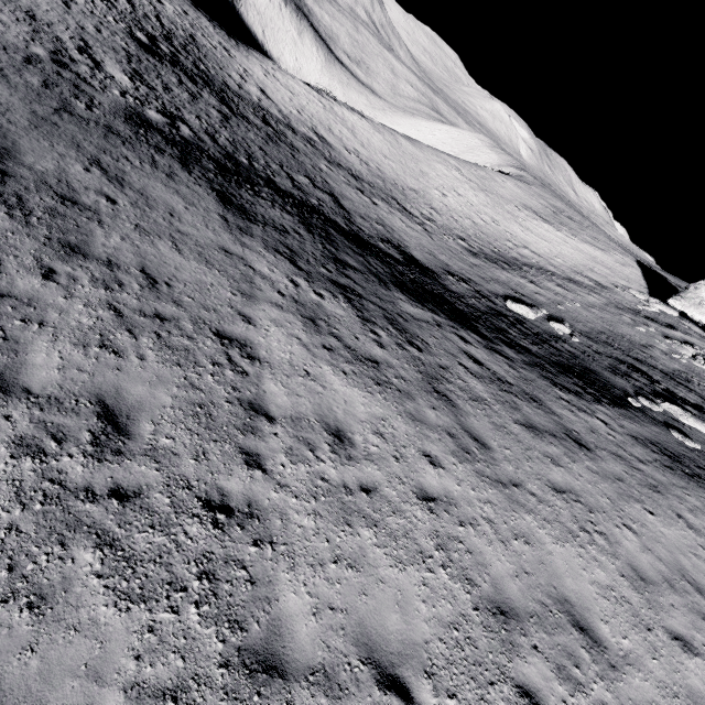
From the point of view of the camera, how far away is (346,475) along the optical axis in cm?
709

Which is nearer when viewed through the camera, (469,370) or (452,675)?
(452,675)

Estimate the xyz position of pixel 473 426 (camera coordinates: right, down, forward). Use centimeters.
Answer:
(338, 208, 988)

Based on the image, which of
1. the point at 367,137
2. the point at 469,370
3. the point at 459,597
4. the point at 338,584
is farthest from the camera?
the point at 367,137

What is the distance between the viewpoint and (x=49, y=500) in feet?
15.8

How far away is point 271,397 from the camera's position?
7824mm

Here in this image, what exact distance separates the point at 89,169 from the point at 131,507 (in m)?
10.8

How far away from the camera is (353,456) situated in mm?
7484

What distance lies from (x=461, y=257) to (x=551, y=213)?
105ft

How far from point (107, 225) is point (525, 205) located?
50.0m

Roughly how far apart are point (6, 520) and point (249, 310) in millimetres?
6380

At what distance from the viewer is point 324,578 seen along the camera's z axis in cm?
558

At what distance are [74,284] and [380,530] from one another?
8.12 metres

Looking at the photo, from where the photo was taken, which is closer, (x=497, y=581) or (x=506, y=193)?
(x=497, y=581)

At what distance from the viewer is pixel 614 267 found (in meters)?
40.2

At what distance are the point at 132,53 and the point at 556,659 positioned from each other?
31419mm

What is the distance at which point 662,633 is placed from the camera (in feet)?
23.3

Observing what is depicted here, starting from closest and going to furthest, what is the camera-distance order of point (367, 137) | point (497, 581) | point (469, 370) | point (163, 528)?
point (163, 528)
point (497, 581)
point (469, 370)
point (367, 137)

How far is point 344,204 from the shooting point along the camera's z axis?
22.8m

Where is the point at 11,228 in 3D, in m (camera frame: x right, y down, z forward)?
(-7.53, -2.74, 7.79)

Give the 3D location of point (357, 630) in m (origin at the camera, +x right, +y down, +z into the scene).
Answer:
(0.07, 4.14, 5.25)

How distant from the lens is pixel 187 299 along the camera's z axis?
889 centimetres

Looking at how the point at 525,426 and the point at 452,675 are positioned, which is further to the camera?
the point at 525,426
